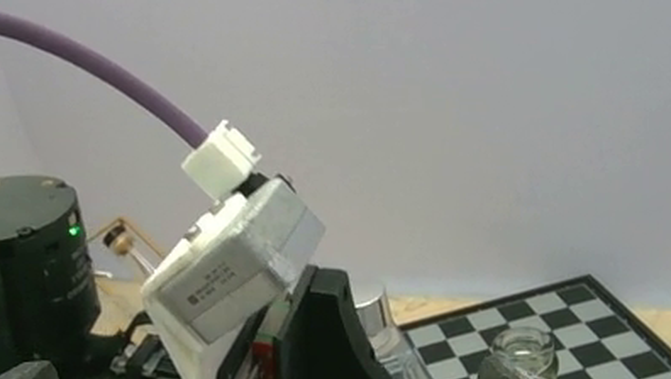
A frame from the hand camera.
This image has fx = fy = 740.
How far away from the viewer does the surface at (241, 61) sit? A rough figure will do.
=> about 0.95 m
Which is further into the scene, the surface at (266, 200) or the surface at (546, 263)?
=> the surface at (546, 263)
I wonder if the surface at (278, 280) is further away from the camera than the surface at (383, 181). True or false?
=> false
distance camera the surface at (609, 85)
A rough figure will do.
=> about 0.80 m
